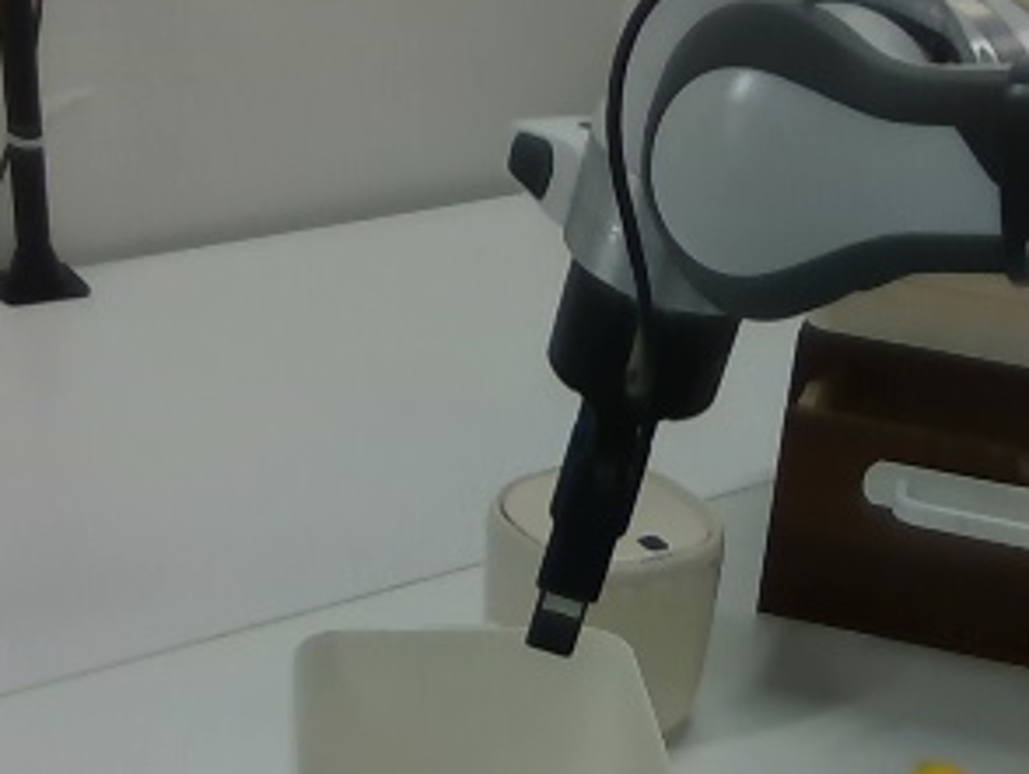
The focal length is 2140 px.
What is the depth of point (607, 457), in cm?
87.7
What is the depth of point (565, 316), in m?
0.872
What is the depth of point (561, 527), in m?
0.867
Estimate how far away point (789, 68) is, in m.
0.672
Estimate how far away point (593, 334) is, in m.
0.859
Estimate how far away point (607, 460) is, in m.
0.874
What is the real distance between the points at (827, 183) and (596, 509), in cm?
22.2
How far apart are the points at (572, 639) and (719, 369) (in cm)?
13.3
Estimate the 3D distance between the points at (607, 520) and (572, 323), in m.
0.081
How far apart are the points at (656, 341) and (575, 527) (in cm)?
8.1
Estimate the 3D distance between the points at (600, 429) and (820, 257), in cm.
20.7
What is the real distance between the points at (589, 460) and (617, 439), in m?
0.014
